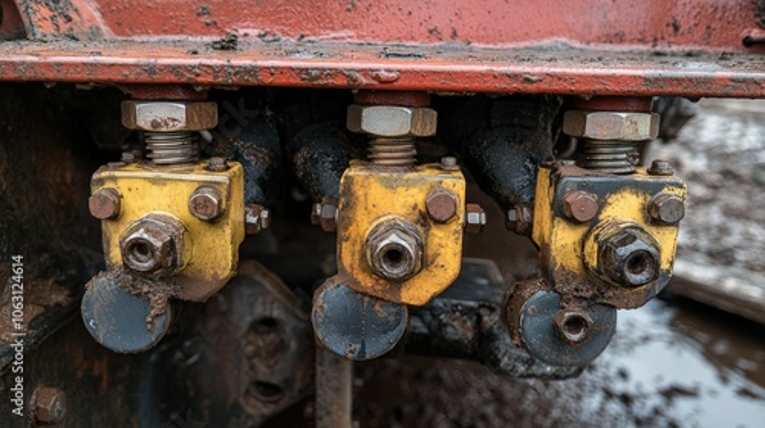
Prompt: please estimate depth for the round metal cap located at column 551, row 337
I need it in inches. Don't use digits.
Response: twenty-five inches

Prompt: Can you tell how far the bolt thread located at column 611, row 156 is from the camera? I need it in inches. Don't use digits.
Response: twenty-five inches

Prompt: The brass hydraulic connector located at column 175, row 223 from the hydraulic fitting located at column 389, row 226, distance? I need it in inches. Don't use digits.
Response: five inches

Prompt: Depth to the brass hydraulic connector located at column 175, row 223, please. I need it in inches. Don't use digits.
Response: twenty-four inches

